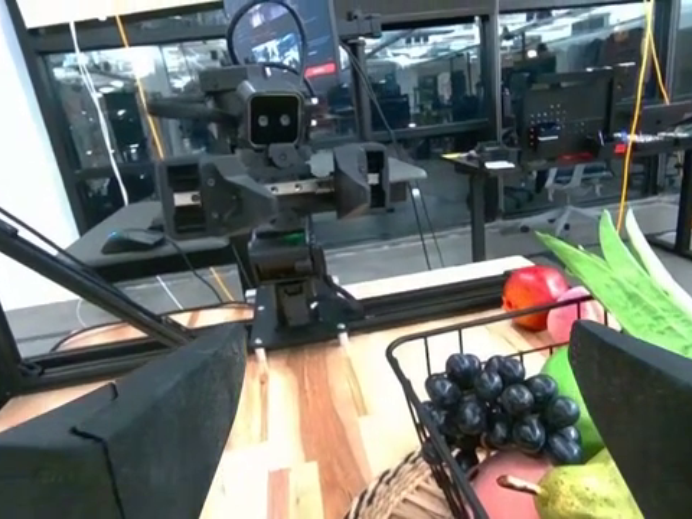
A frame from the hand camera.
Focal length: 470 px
1. What's the camera depth reading for the surface at column 304, row 382?
52cm.
2. Tell me the distance from the viewpoint to the surface at column 114, row 114.
333cm.
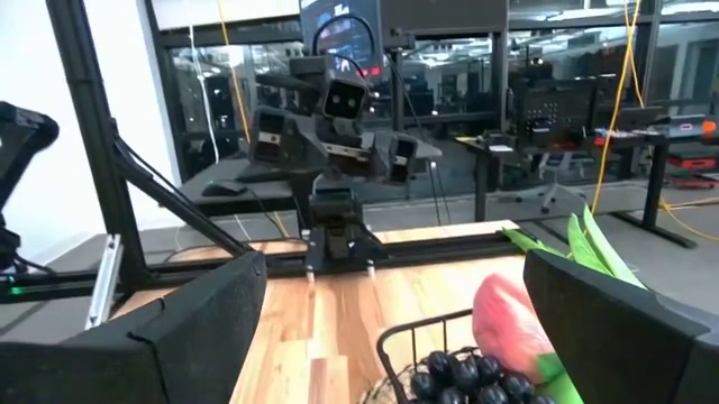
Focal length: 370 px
3. What's the camera depth reading for the surface at column 296, row 283?
61cm.
4. Tell me the distance from the viewpoint to the surface at column 561, row 146.
215cm.
